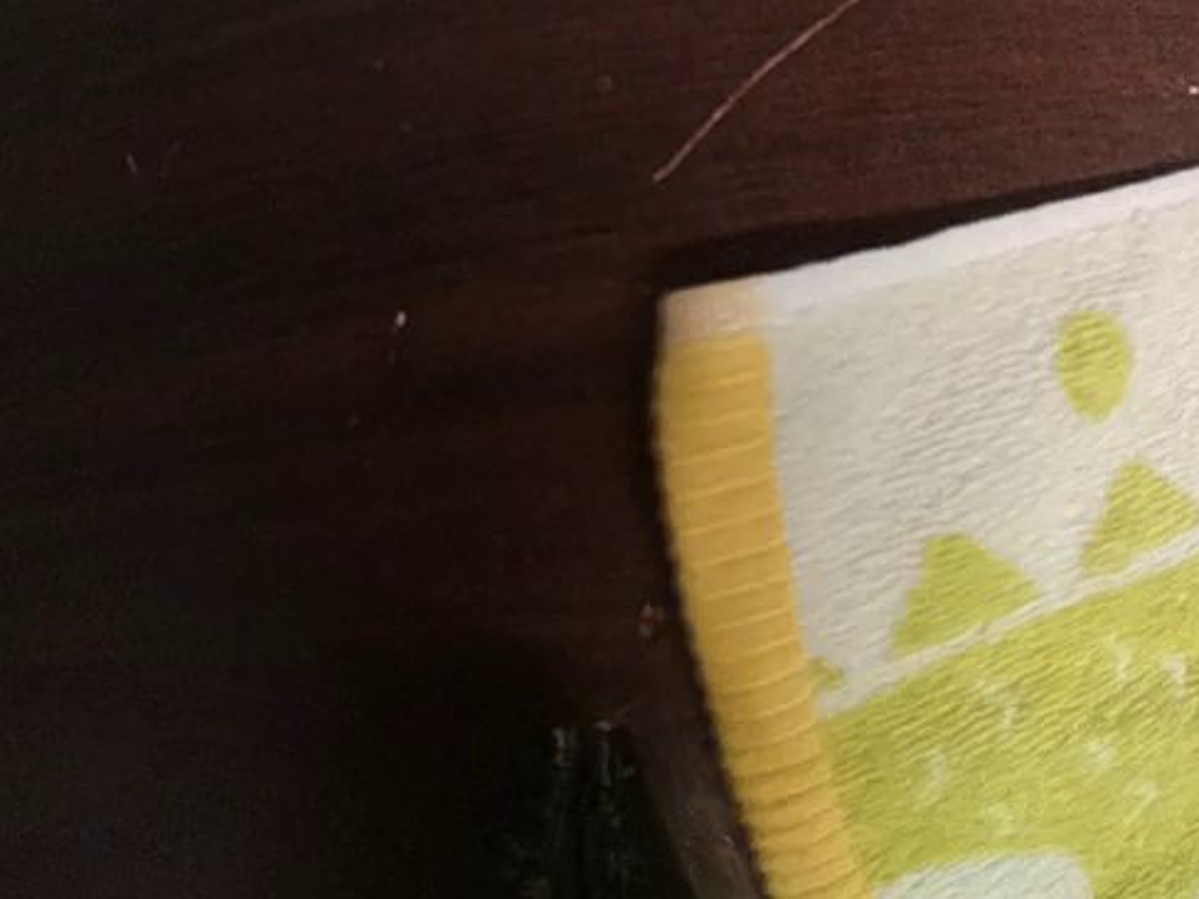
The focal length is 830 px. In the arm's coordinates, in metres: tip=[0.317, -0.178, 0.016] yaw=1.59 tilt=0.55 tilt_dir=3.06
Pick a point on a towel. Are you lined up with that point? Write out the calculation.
Towel: at (1003, 471)
Going straight down, the gripper lands at: (579, 758)
Error right in the image ≈ 0.060 m
Error up in the image ≈ 0.035 m
Image right, in the arm's axes = (cos(yaw), sin(yaw)) = (cos(1.59), sin(1.59)) = (-0.019, 1.000)
Image up, in the arm's axes = (-sin(yaw), cos(yaw)) = (-1.000, -0.019)
Move = error right * image right + error up * image up = 0.060 * (-0.019, 1.000) + 0.035 * (-1.000, -0.019) = (-0.036, 0.059) m
New position = tip + move = (0.317, -0.178) + (-0.036, 0.059) = (0.281, -0.119) m
Distance to move = sqrt((-0.036)^2 + 0.059^2) = 0.069 m
Lined up (within 0.02 m)? 0.069 >= 0.02, so no
